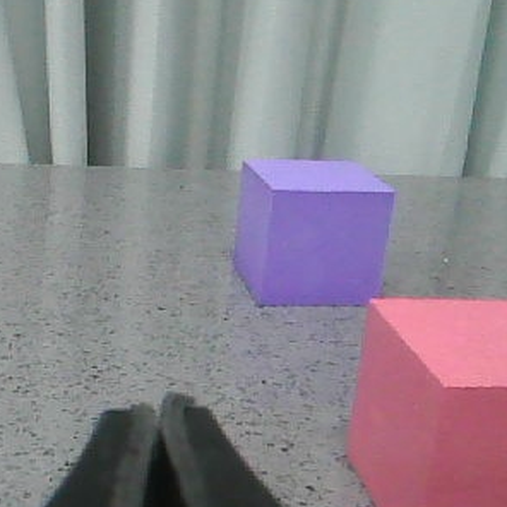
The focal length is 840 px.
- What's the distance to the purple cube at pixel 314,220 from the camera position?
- Approx. 39.9 centimetres.
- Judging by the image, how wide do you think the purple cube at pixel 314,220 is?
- Approx. 7.9 centimetres.
